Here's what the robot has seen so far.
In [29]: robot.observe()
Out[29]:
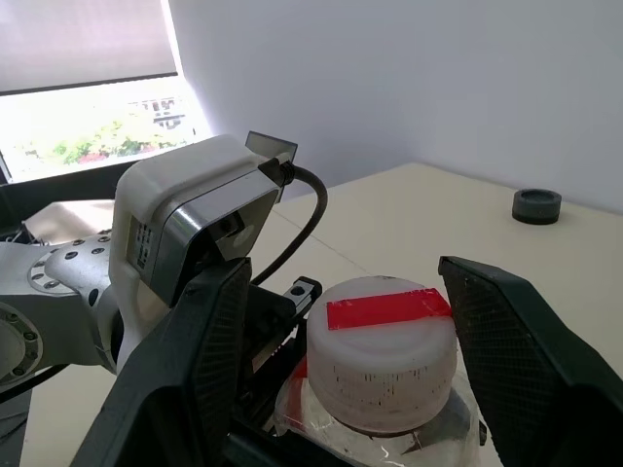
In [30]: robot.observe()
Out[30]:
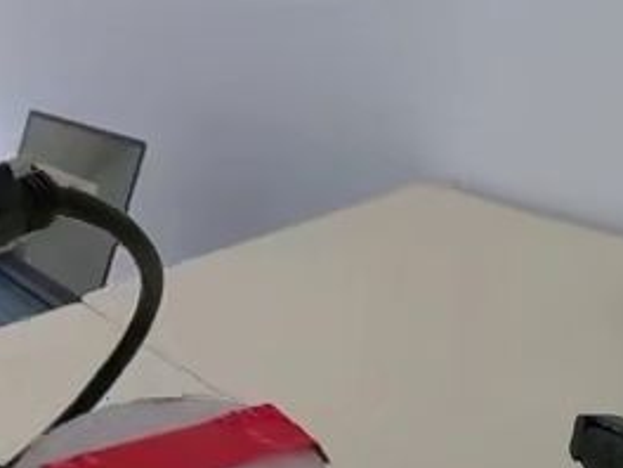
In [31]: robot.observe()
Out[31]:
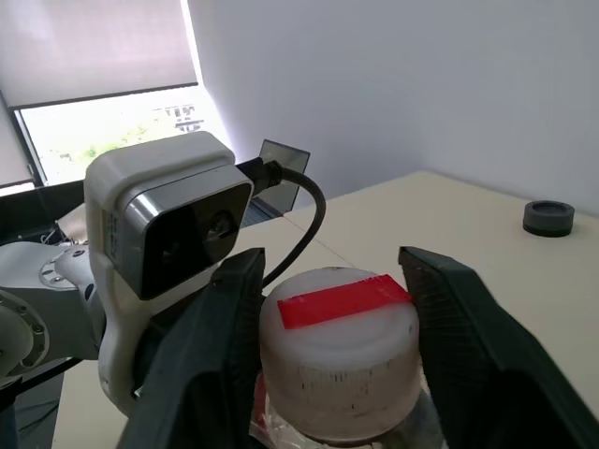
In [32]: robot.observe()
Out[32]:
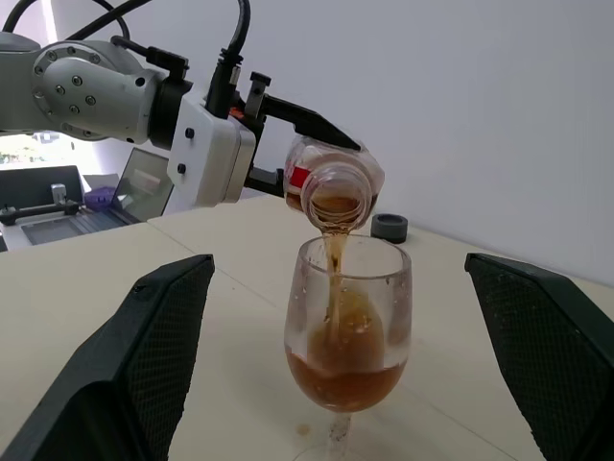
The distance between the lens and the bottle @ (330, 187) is 210 millimetres.
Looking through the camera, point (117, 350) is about 61 millimetres away.
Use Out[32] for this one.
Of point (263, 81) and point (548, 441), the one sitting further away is point (263, 81).
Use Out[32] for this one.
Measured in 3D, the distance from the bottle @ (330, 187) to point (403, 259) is 58 millimetres.
